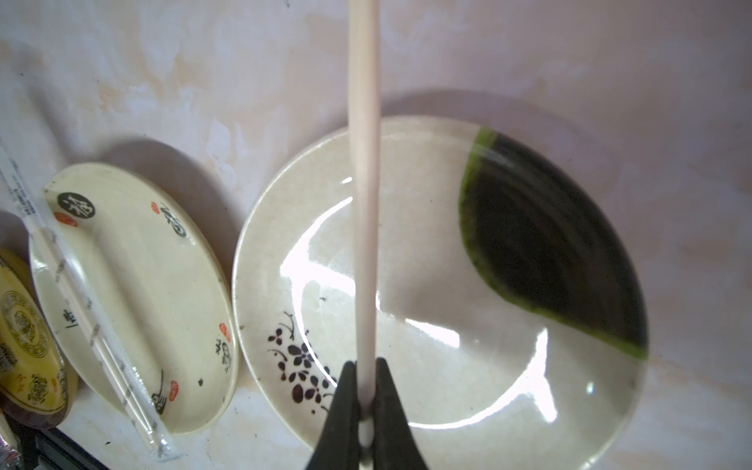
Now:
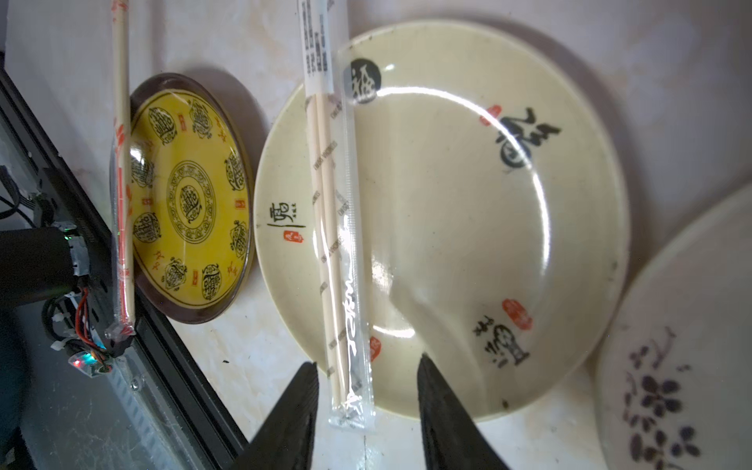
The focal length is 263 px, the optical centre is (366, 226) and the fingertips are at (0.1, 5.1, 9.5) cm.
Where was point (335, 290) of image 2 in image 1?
[110, 364]
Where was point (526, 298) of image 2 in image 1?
[225, 320]
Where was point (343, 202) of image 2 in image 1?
[87, 299]
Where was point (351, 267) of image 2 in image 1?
[116, 343]
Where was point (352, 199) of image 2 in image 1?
[95, 294]
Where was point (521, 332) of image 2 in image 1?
[229, 344]
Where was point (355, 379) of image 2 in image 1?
[151, 421]
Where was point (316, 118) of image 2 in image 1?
[42, 247]
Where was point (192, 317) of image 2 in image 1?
[49, 420]
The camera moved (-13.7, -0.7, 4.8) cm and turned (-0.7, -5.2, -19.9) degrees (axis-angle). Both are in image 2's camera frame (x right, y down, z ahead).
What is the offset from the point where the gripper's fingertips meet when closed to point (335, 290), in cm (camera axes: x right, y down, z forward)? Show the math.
Same point in image 1: (110, 364)
Lens distortion: small
Corrected for the turn = (110, 364) rotated by (0.7, 5.2, 19.9) degrees = (126, 266)
Parallax in x = 126 - 335 = -209 px
Pixels from centre = 126 - 366 = -240 px
Depth = (focal length * move right - pixels from centre * move ahead) / parallax = (263 * (-13.7) - (-240) * 4.8) / (-209) = (-3603.1 - (-1152)) / (-209) = -2451.1 / (-209) = 11.7 cm
Right of the camera = (x - centre x) * depth / focal length = (335 - 366) * 11.7 / 263 = -1.4 cm
Down from the camera = (y - centre y) * depth / focal length = (290 - 226) * 11.7 / 263 = 2.8 cm
Offset = (right, down, depth) - fingertips = (-1.4, 2.8, 11.7) - (0.1, 5.1, 9.5) = (-1.5, -2.3, 2.2) cm
Between the fingers? no
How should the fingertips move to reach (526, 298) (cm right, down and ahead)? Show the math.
Same point in image 1: (225, 320)
Lens distortion: small
Corrected for the turn = (225, 320) rotated by (0.7, 5.2, 19.9) degrees = (233, 265)
Parallax in x = 233 - 526 = -293 px
Pixels from centre = 233 - 366 = -133 px
Depth = (focal length * move right - pixels from centre * move ahead) / parallax = (263 * (-13.7) - (-133) * 4.8) / (-293) = (-3603.1 - (-638.4)) / (-293) = -2964.7 / (-293) = 10.1 cm
Right of the camera ~ 6.2 cm
Down from the camera ~ 2.6 cm
Offset = (right, down, depth) - fingertips = (6.2, 2.6, 10.1) - (0.1, 5.1, 9.5) = (6.1, -2.5, 0.6) cm
Between the fingers? no
